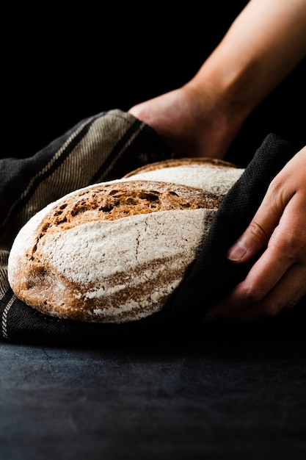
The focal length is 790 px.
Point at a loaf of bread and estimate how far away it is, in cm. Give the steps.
Location: (118, 242)
Edge pixels: (19, 297), (241, 172)
Size in the image = √((241 − 19)² + (297 − 172)²) = 255 px
Actual size ≈ 20.5 cm
Distance = focal length × actual size / size in the image = 790 × 20.5 / 255 = 63.5 cm
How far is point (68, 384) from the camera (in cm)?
56.1
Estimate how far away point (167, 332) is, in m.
0.634
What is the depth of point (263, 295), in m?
0.634
